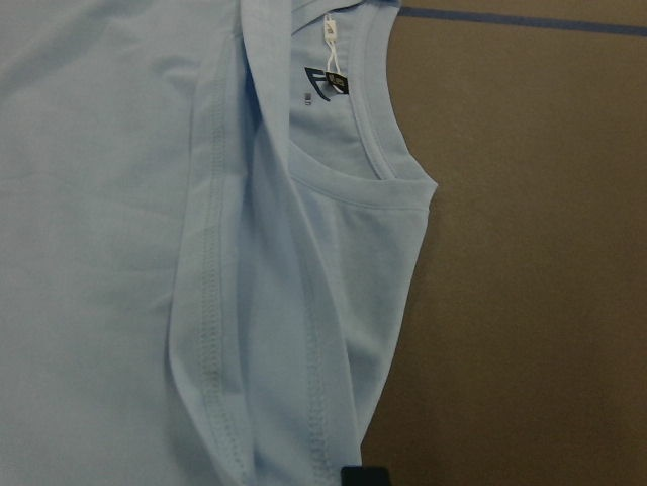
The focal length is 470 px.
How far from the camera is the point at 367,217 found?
248mm

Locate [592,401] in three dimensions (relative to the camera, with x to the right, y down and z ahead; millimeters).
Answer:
(117, 70, 204)

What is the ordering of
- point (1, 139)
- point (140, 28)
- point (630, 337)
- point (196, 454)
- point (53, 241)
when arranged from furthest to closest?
point (140, 28)
point (1, 139)
point (53, 241)
point (630, 337)
point (196, 454)

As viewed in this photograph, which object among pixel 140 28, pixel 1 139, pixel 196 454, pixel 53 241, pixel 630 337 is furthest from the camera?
pixel 140 28

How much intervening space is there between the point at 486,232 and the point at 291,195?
4.08 inches

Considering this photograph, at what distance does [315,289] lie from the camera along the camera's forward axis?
7.97 inches

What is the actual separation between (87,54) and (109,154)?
0.090 meters

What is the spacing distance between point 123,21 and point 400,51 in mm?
194

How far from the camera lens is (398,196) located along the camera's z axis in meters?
0.254

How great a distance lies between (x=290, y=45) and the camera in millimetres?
299

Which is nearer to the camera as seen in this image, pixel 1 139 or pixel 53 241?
pixel 53 241

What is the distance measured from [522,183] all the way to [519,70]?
3.57 inches

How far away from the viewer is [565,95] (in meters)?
0.291

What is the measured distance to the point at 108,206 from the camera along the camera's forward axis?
0.834ft

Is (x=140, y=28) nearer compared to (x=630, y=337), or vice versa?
(x=630, y=337)

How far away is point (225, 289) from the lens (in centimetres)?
21.5

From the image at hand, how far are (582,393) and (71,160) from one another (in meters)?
0.291

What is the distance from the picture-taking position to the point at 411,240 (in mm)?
241

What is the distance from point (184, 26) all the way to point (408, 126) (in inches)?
6.81

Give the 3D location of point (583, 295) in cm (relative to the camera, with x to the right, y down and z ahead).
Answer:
(12.6, 2.6, 22.7)

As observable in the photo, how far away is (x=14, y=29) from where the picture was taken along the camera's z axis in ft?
1.052

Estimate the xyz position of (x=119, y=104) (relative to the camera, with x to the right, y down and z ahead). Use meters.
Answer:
(-0.127, -0.085, 0.290)
